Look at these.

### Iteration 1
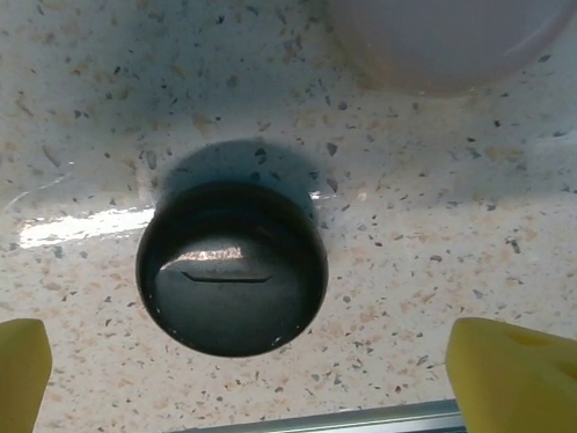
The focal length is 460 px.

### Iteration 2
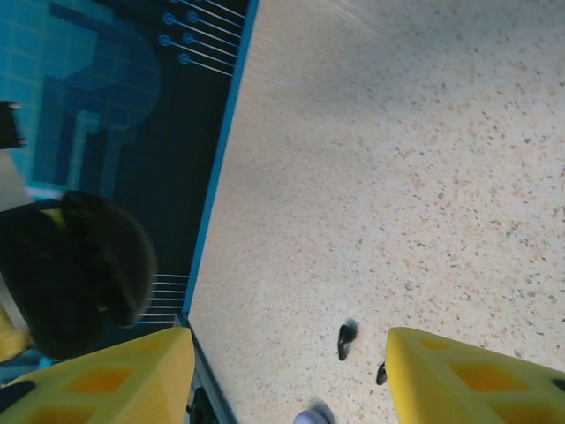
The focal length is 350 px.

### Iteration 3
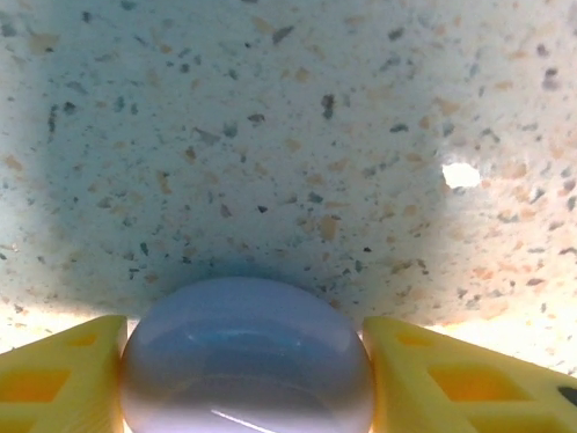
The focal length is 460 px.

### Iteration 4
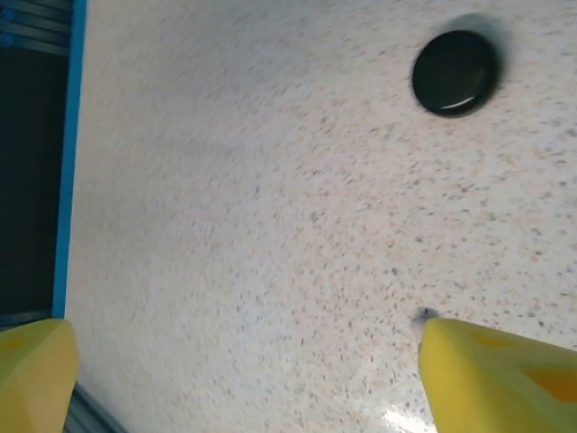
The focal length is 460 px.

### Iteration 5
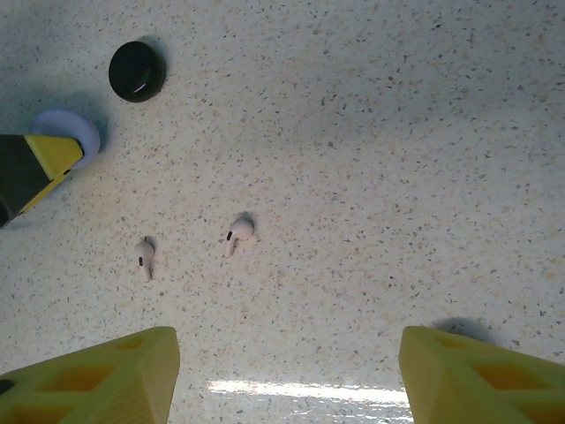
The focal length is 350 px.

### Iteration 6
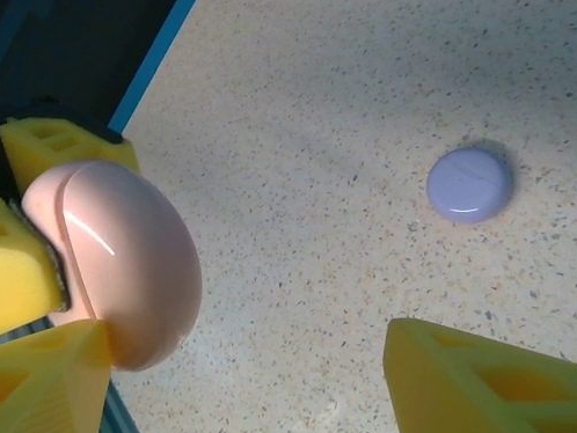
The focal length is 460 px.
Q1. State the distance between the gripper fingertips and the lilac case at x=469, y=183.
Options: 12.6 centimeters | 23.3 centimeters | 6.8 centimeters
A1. 23.3 centimeters

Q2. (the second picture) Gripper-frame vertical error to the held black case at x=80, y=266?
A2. 1.1 centimeters up

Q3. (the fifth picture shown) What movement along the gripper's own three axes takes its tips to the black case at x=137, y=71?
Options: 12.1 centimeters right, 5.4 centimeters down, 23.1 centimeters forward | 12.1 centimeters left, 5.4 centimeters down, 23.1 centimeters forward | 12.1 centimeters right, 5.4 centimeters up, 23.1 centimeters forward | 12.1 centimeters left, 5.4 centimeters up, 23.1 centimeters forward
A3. 12.1 centimeters left, 5.4 centimeters up, 23.1 centimeters forward

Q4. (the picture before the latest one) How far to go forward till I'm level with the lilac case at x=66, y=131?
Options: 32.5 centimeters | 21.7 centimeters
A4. 21.7 centimeters

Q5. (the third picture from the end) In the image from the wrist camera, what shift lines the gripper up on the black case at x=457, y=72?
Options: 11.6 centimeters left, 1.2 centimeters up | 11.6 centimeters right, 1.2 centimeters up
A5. 11.6 centimeters right, 1.2 centimeters up

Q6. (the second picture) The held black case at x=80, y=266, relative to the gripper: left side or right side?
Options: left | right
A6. left

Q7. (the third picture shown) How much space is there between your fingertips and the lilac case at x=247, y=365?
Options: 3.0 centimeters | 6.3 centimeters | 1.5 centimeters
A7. 1.5 centimeters

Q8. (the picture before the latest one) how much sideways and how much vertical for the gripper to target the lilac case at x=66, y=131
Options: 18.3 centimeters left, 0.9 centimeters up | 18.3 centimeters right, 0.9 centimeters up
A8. 18.3 centimeters left, 0.9 centimeters up

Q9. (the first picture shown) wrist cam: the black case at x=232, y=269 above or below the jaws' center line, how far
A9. 0.3 centimeters up

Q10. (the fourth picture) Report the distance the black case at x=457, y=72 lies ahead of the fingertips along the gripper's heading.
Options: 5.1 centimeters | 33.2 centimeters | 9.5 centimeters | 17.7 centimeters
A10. 17.7 centimeters

